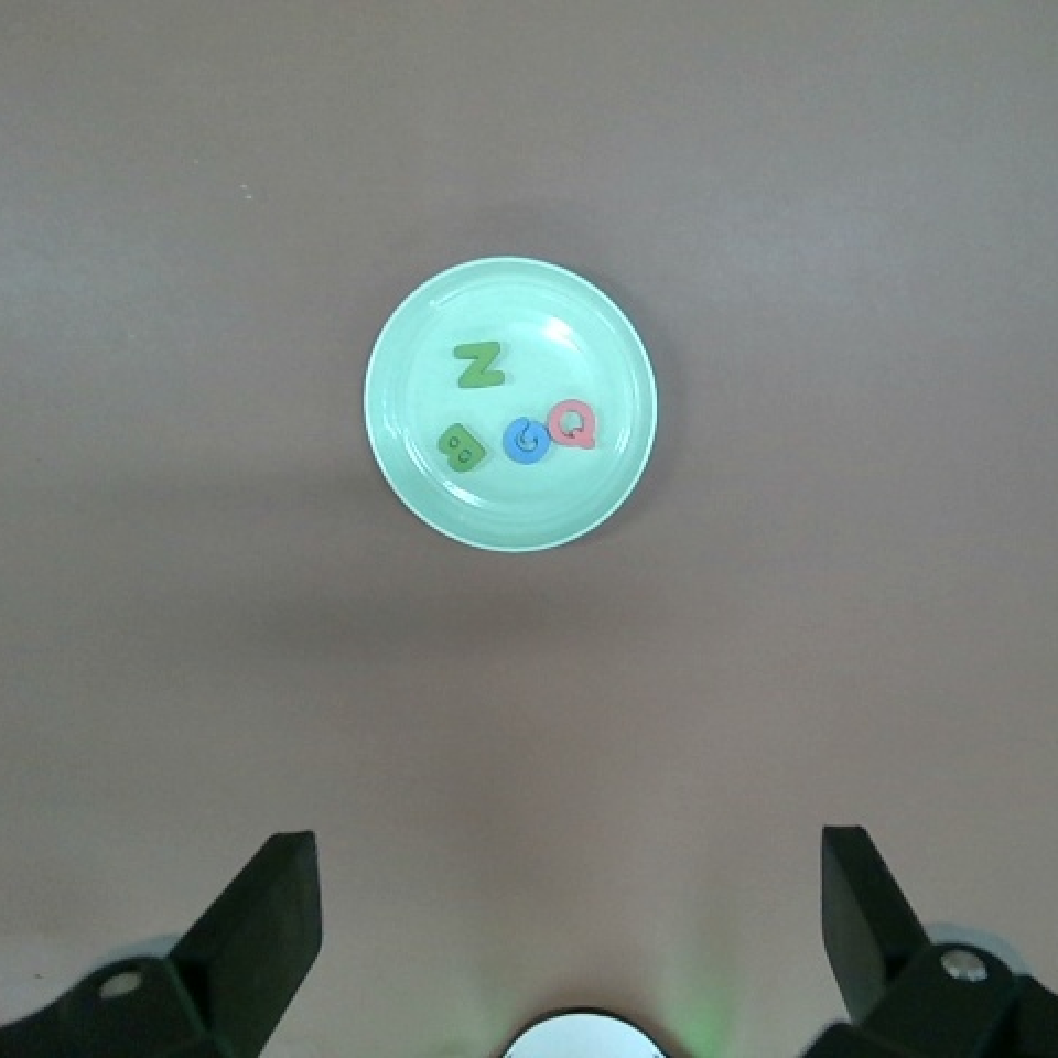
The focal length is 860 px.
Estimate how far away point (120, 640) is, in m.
0.645
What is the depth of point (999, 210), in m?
0.568
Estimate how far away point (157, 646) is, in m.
0.646
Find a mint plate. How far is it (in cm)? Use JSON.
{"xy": [411, 472], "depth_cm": 59.6}
